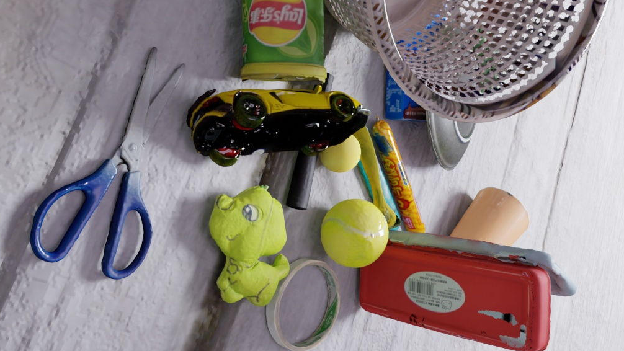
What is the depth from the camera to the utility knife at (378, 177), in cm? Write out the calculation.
Edges: (357, 131), (392, 229)
Physical size across the view ≈ 11.2 cm
Size in the image = sqrt((392 - 357)^2 + (229 - 131)^2) = 104 px
Focal length ≈ 570 px
Depth = focal length * physical size / size in the image = 570 * 11.2 / 104 = 61.4 cm
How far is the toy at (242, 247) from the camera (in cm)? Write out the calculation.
Edges: (248, 188), (264, 306)
Physical size across the view ≈ 10.0 cm
Size in the image = sqrt((264 - 248)^2 + (306 - 188)^2) = 119 px
Depth = focal length * physical size / size in the image = 570 * 10.0 / 119 = 47.9 cm
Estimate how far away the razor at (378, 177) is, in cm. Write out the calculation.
Edges: (357, 131), (393, 229)
Physical size across the view ≈ 10.7 cm
Size in the image = sqrt((393 - 357)^2 + (229 - 131)^2) = 104 px
Depth = focal length * physical size / size in the image = 570 * 10.7 / 104 = 58.6 cm
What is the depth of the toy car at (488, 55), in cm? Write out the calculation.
Edges: (481, 24), (493, 95)
Physical size across the view ≈ 9.6 cm
Size in the image = sqrt((493 - 481)^2 + (95 - 24)^2) = 72 px
Depth = focal length * physical size / size in the image = 570 * 9.6 / 72 = 76.0 cm
